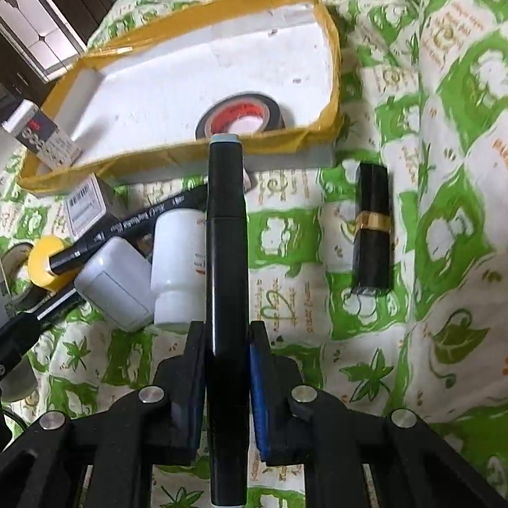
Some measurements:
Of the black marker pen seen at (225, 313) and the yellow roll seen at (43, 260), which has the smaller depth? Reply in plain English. Out of the black marker pen seen at (225, 313) and the yellow roll seen at (43, 260), closest to the camera is the black marker pen.
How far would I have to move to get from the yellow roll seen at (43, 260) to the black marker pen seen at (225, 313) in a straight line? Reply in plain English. The estimated distance from the black marker pen seen at (225, 313) to the yellow roll seen at (43, 260) is 173 mm.
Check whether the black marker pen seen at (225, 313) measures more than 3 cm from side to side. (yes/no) no
